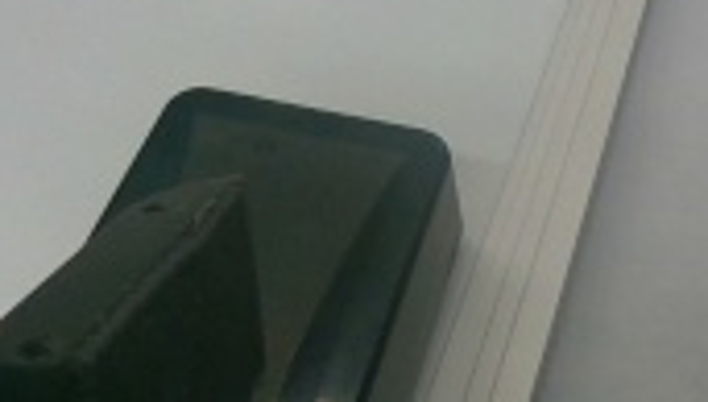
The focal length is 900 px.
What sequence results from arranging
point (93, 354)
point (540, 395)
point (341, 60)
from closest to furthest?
point (93, 354) < point (540, 395) < point (341, 60)

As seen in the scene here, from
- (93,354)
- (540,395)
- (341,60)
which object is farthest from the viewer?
(341,60)

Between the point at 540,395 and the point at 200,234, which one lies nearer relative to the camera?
the point at 200,234

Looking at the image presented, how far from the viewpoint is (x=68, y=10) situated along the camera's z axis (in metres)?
0.230

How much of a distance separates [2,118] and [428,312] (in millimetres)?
111

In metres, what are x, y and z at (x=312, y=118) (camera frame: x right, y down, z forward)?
(-0.006, -0.014, 0.157)

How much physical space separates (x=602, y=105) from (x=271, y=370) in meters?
0.092

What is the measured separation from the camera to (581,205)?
169mm

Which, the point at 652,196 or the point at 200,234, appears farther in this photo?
the point at 652,196

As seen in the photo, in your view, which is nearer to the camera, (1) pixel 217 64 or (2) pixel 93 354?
(2) pixel 93 354

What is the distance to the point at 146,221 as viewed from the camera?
0.093 m

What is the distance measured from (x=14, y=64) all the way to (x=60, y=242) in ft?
0.175

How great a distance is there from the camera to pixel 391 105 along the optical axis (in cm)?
19.7

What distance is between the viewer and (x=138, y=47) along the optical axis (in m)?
0.219

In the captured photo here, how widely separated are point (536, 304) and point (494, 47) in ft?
0.223

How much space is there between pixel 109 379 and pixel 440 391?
0.090m

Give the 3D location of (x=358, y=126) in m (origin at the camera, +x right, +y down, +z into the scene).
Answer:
(0.001, -0.012, 0.154)

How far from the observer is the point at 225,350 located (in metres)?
0.093

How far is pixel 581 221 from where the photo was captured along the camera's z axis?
167 mm

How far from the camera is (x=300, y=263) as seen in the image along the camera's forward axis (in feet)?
0.462

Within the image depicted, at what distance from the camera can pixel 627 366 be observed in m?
0.161

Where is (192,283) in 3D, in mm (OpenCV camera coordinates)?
(-14, 8, 88)
